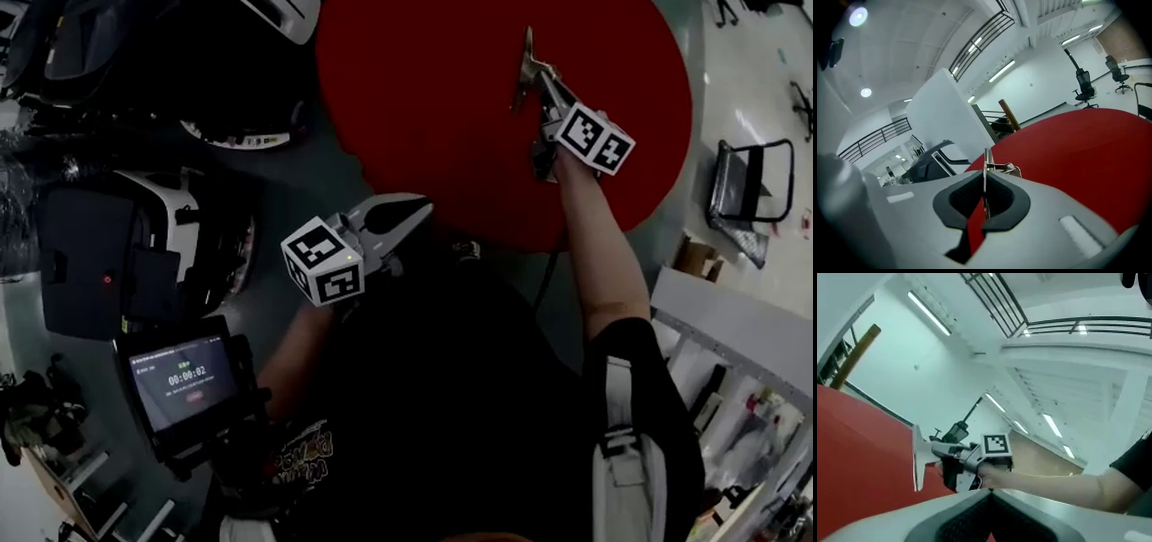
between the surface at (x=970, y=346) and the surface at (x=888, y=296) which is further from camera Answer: The surface at (x=970, y=346).
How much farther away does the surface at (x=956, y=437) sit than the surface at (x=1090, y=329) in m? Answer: 1.63 m.
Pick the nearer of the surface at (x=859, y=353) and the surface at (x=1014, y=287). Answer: The surface at (x=859, y=353).
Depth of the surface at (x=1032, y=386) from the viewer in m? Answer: 3.89 m.
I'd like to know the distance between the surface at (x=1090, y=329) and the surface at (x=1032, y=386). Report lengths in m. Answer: 2.00 m.
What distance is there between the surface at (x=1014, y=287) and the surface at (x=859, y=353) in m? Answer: 5.07 m.
